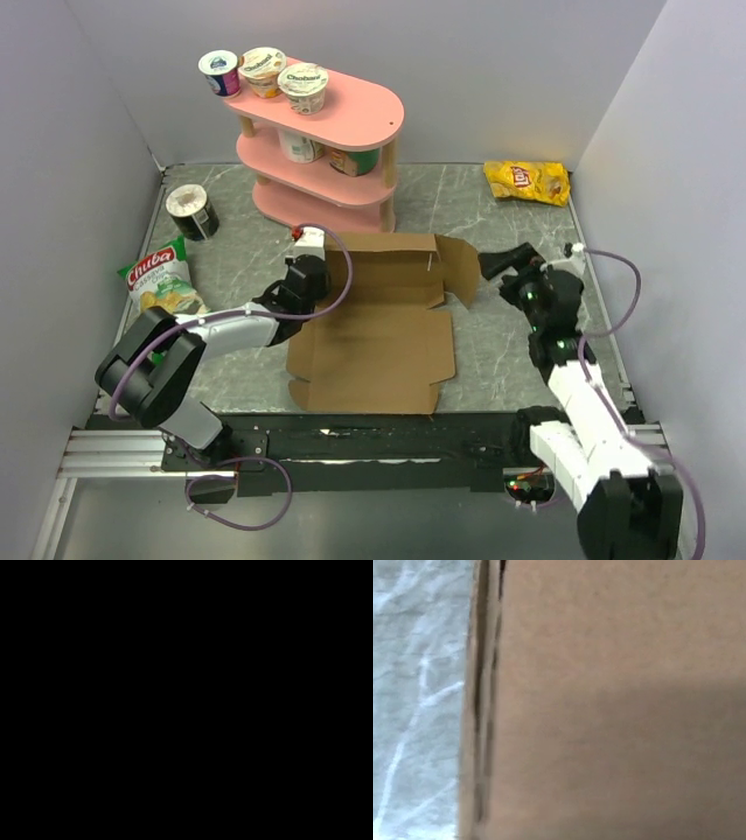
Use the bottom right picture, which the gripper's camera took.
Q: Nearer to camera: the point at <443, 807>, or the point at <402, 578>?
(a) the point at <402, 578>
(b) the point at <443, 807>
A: (b)
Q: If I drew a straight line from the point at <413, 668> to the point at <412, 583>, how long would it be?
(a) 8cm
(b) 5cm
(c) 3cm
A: (b)
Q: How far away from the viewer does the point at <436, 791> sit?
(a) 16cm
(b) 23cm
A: (b)
